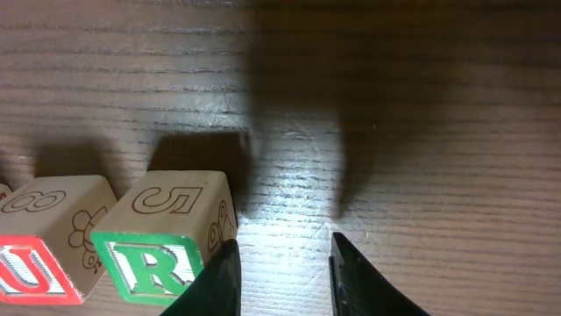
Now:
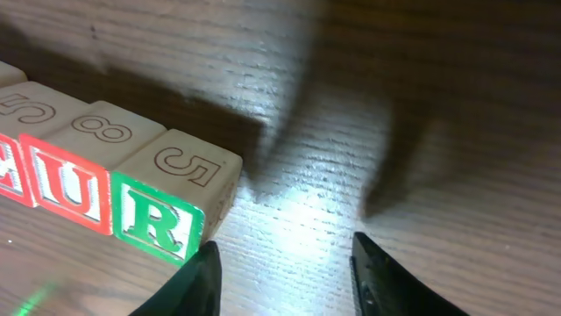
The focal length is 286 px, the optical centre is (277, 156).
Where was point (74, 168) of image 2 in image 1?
moved
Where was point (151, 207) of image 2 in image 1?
moved
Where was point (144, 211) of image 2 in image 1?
moved
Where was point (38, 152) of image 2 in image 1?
out of view
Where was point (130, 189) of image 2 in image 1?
moved
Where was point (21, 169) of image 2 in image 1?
out of view
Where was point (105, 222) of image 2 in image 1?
moved
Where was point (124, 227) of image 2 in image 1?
moved
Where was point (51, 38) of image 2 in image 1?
out of view
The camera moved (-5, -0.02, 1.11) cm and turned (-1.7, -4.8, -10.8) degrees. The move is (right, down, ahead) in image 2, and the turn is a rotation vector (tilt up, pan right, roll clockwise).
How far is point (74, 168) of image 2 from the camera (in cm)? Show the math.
Match in image 1: it moved, so can't triangulate
Estimated depth ≈ 8.2 cm
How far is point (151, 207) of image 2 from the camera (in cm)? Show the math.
Match in image 1: it moved, so can't triangulate
Estimated depth ≈ 8.0 cm
